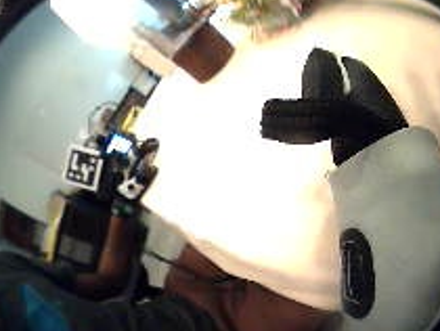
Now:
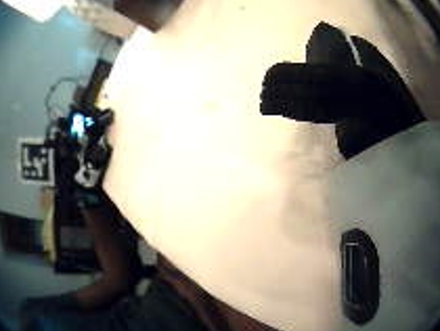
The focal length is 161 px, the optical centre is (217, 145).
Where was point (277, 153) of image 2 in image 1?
[284, 175]
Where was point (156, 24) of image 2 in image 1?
[202, 76]
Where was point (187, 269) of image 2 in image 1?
[219, 254]
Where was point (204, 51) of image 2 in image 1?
[243, 110]
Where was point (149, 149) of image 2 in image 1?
[197, 171]
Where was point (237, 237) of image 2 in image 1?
[259, 224]
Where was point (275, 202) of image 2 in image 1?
[282, 200]
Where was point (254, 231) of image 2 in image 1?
[270, 218]
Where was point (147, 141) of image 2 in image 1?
[195, 165]
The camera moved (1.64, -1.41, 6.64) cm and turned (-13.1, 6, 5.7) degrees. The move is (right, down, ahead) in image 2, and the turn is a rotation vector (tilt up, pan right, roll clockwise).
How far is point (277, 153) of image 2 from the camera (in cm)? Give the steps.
Match in image 1: (284, 175)
Lens distortion: small
With the camera's turn undone = (284, 175) rotated by (13.1, -6, -5.7) degrees = (265, 132)
Shift in y = 132 - 153 = -21 px
Pixels from centre = 132 - 145 = -13 px
Depth = (focal length · move down - pixels from centre · move ahead) / shift = (161 · (-1.41) - (-13) · 6.64) / (-21) = (-227.01 - (-86.32)) / (-21) = -140.69 / (-21) = 6.7 cm
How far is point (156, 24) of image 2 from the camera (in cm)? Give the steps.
Match in image 1: (202, 76)
Lens distortion: too large to triangulate
Depth ≈ 22.5 cm
